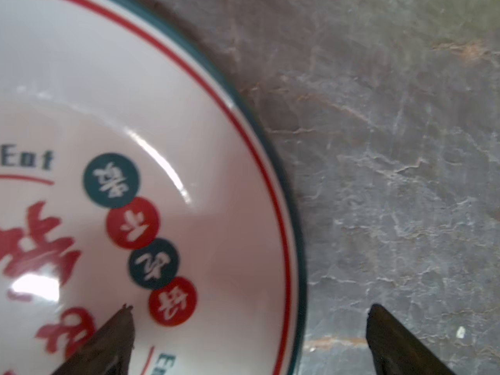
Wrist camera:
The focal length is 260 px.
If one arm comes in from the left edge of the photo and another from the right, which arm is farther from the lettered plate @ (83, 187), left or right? right
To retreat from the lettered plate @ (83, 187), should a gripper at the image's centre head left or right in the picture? right
